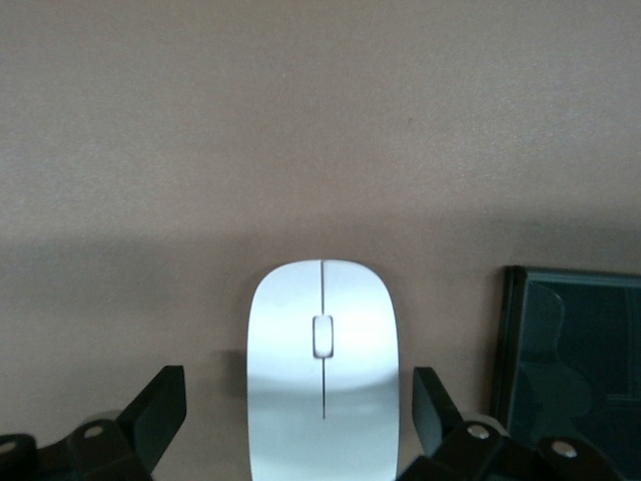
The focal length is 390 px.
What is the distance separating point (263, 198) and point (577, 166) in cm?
12.7

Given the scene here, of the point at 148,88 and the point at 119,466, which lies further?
the point at 148,88

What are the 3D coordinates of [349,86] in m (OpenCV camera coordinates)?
(0.010, -0.062, 0.152)

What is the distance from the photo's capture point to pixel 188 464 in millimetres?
165

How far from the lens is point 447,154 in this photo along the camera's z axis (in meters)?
0.155

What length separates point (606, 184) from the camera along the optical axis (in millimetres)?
157

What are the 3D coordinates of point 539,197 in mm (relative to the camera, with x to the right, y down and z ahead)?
(88, -19, 157)

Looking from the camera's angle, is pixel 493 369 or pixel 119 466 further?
pixel 493 369

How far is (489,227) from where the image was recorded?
157 millimetres

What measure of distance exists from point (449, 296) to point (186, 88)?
0.134 metres

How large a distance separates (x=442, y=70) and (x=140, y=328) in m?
0.160

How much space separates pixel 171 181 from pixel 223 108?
36 millimetres

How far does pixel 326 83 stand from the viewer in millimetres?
152

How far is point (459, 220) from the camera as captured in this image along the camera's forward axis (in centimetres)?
15.7

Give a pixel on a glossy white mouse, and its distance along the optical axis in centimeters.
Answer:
[324,371], 13.4 centimeters

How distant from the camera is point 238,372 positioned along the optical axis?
162 mm

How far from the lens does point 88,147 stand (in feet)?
0.502
